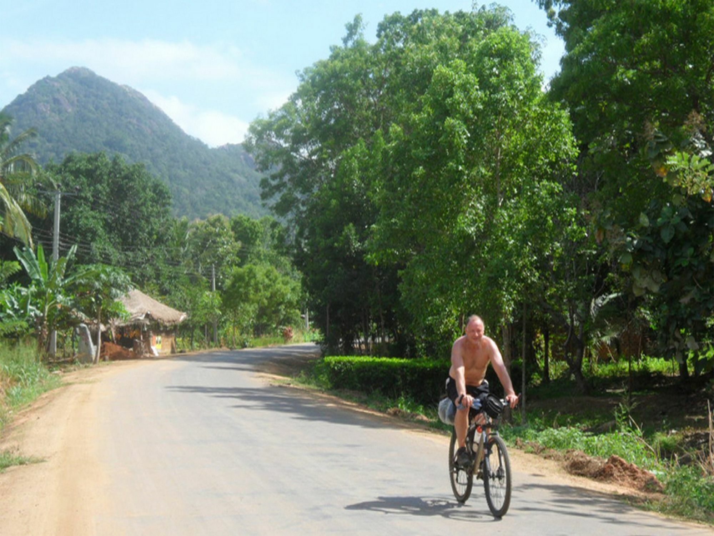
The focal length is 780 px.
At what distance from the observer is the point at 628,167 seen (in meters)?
16.6

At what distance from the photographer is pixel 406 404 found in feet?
65.4

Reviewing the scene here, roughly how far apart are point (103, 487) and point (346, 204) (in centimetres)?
2441

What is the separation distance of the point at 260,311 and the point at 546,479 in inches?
2381

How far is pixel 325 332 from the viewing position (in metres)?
37.4

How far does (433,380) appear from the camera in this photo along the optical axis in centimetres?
2245

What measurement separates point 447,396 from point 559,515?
59.2 inches

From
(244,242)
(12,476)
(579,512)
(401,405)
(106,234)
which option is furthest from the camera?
(244,242)

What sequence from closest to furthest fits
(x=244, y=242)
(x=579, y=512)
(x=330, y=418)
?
(x=579, y=512) < (x=330, y=418) < (x=244, y=242)

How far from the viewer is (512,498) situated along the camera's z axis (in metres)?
8.10

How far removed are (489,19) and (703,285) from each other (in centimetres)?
2112

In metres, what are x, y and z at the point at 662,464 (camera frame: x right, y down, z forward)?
(4.30, 2.76, 10.98)

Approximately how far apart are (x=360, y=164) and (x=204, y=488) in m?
21.3

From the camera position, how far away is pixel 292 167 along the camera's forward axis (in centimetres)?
4153

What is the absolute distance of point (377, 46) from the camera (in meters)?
34.8

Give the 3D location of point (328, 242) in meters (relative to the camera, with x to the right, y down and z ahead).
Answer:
(-1.19, -1.06, 32.38)

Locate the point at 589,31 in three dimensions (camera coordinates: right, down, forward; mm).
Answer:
(5075, -5161, 17047)

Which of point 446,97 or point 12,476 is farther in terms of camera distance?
point 446,97

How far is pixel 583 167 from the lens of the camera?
1778cm

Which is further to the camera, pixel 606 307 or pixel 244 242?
pixel 244 242

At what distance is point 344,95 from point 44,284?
1488cm

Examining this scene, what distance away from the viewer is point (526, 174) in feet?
57.9

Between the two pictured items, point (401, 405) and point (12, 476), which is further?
point (401, 405)
